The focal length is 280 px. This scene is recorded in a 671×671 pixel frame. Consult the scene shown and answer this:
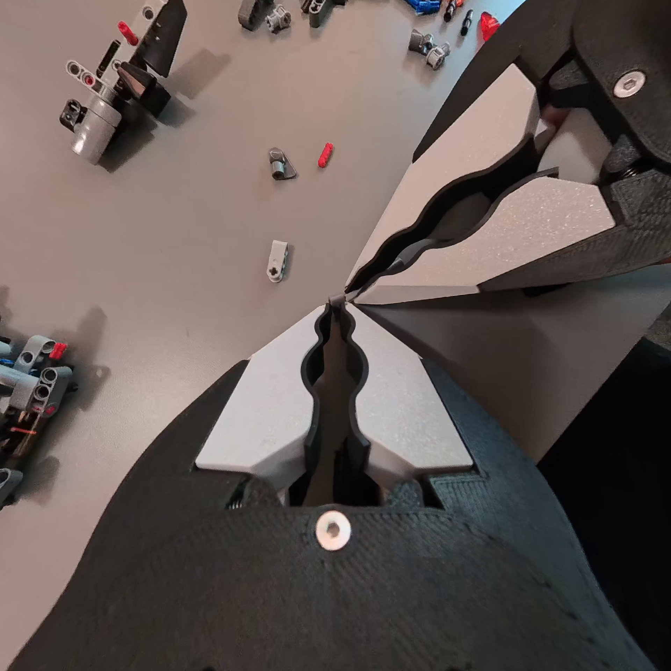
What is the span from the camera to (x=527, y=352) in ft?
0.530

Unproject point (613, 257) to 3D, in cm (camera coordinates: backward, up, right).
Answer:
(-8.4, 2.3, 8.2)

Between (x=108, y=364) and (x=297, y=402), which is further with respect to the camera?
(x=108, y=364)

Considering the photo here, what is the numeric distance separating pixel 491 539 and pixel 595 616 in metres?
0.016

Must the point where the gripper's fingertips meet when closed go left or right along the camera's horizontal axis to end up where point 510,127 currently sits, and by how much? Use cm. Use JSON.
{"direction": "right", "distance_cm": 5.8}

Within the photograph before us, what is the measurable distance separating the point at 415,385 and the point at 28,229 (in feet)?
0.731

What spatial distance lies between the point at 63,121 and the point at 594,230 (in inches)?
9.83

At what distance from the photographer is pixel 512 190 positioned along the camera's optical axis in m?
0.097

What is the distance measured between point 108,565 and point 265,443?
3.2cm

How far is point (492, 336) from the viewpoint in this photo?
16.2cm

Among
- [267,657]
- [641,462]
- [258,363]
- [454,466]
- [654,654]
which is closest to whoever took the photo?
[267,657]

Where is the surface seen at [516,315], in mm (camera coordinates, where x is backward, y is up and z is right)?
(-165, 12, 106)

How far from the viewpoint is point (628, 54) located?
0.243 feet

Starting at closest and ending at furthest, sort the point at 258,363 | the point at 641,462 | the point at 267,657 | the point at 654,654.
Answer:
the point at 267,657
the point at 258,363
the point at 654,654
the point at 641,462

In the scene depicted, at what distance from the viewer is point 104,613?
0.040m

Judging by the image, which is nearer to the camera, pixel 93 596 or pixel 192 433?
pixel 93 596

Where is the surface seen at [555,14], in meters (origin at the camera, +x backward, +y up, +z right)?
(-0.084, 0.096, 0.066)

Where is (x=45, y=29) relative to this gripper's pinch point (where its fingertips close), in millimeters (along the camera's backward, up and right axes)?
(-28, 180, -185)

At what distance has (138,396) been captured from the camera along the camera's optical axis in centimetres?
14.7

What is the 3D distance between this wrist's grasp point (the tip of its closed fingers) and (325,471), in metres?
0.086

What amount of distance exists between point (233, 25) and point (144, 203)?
0.458ft

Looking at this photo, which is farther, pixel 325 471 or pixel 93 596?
pixel 325 471

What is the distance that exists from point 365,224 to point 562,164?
3.68 inches

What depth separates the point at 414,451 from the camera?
0.066 meters

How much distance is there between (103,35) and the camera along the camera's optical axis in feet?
0.595

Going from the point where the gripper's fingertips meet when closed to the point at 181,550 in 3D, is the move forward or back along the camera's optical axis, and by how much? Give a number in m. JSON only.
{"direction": "back", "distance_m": 0.105}

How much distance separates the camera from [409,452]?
0.217 ft
